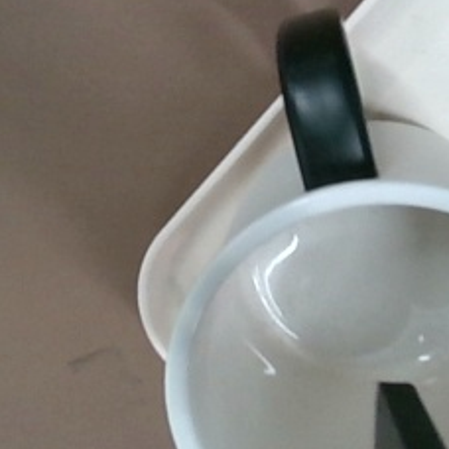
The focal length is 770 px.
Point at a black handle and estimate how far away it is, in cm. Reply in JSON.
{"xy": [316, 64], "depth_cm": 15.8}
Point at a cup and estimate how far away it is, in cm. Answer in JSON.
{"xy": [377, 262], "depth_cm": 23.9}
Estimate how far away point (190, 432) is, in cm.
16.6
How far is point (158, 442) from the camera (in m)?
0.27
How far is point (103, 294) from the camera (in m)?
0.26
